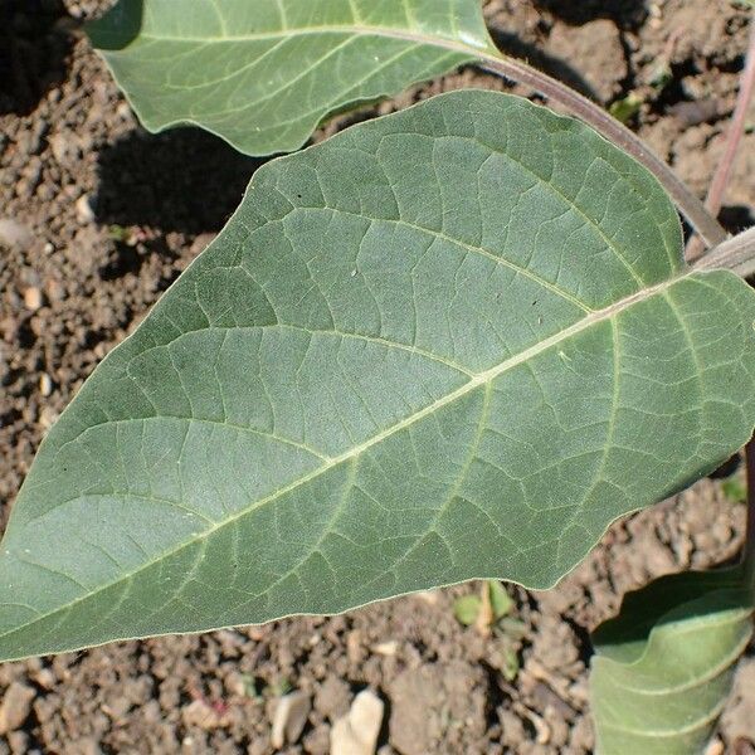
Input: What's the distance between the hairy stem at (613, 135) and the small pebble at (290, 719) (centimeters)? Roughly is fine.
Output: Best guess: 14cm.
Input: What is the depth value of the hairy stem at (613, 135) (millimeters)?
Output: I'd estimate 279mm.
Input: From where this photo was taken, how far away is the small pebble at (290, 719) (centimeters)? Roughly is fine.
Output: Roughly 32cm.
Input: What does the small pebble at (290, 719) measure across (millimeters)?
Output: Approximately 6mm.
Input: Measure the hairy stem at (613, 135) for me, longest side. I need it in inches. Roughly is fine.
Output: Maybe 2in.
